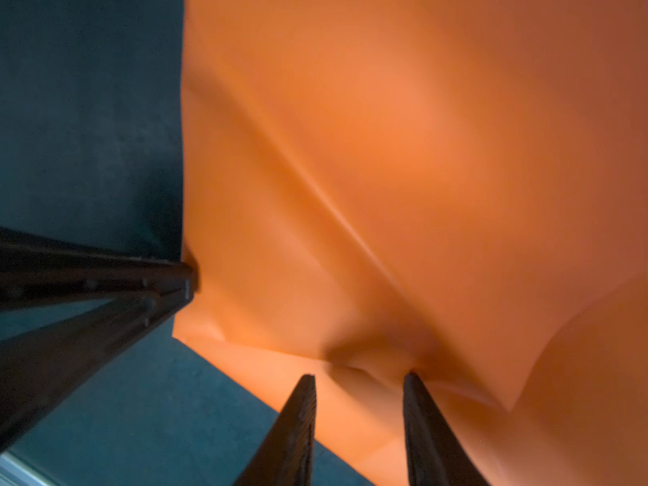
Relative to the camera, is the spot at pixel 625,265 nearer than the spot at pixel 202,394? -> yep
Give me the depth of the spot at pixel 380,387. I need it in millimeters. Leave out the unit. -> 106
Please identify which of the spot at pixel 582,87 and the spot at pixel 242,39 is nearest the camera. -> spot at pixel 582,87
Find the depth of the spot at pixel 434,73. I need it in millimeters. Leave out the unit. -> 75
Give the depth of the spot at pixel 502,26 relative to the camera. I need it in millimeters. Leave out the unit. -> 69
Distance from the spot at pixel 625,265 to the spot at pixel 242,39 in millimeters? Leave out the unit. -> 135
